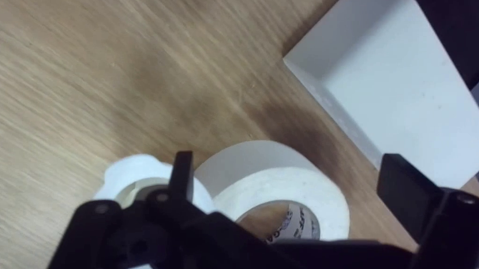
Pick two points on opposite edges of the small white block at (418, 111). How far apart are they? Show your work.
True size ≈ 17.4 cm
Opposite edges: (330, 10), (474, 175)
Apparent size = √((474 - 330)² + (175 - 10)²) = 219 px
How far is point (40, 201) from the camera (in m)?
0.251
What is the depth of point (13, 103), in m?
0.223
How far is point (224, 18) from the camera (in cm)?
24.0
